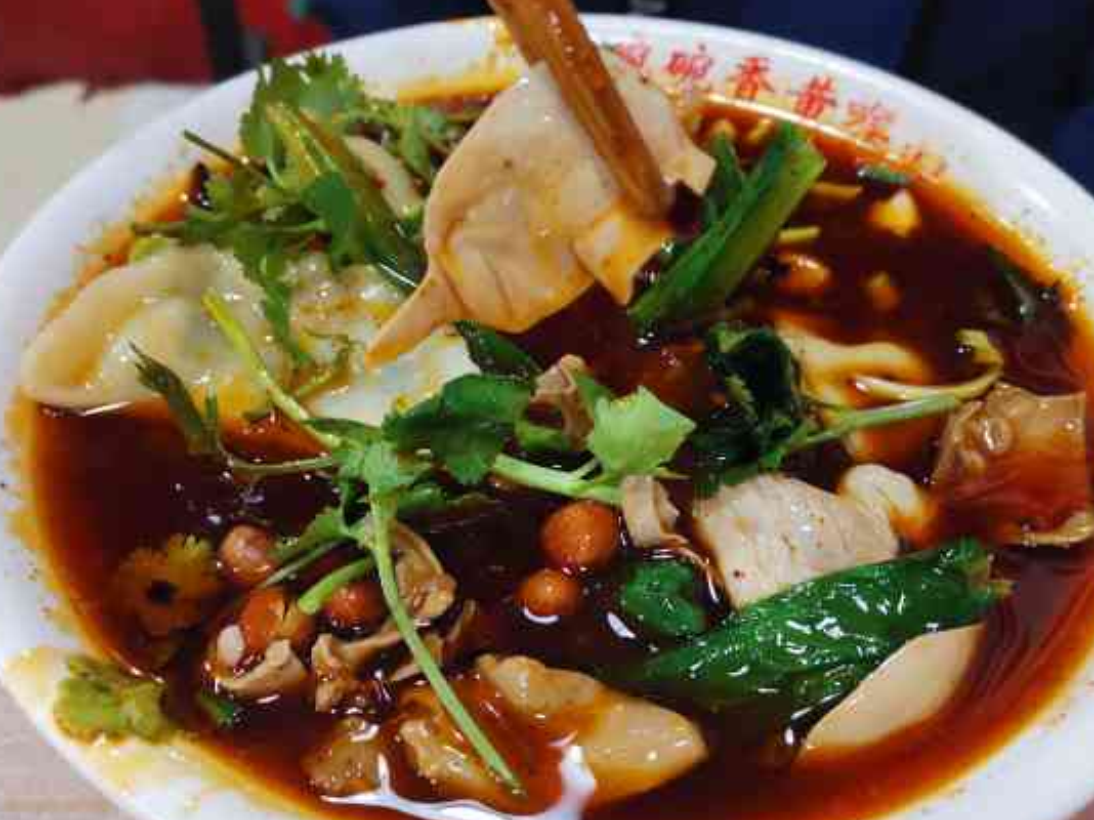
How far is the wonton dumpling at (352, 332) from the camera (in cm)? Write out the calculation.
Endpoints: (300, 334), (458, 335)
Real size ~ 3.1 cm
Apparent size = sqrt((458 - 300)**2 + (335 - 334)**2) = 158 px
Focal length ~ 1120 px
Distance = focal length * real size / apparent size = 1120 * 3.1 / 158 = 22.0 cm
